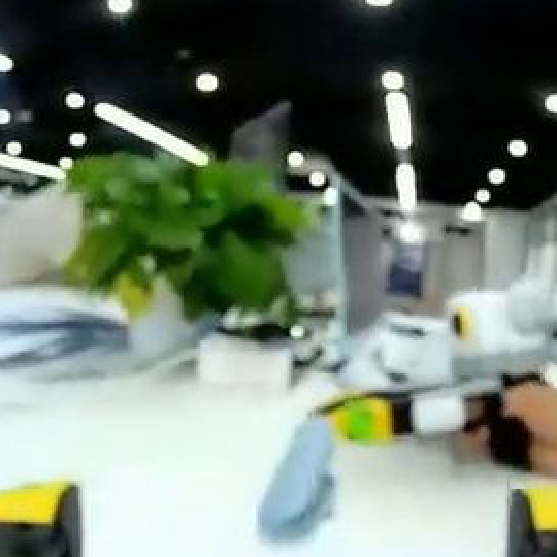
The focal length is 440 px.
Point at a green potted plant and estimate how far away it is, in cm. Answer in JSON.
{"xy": [184, 242], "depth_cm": 40.1}
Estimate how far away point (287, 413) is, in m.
0.403
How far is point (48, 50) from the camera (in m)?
3.187
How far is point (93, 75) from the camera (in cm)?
379.0
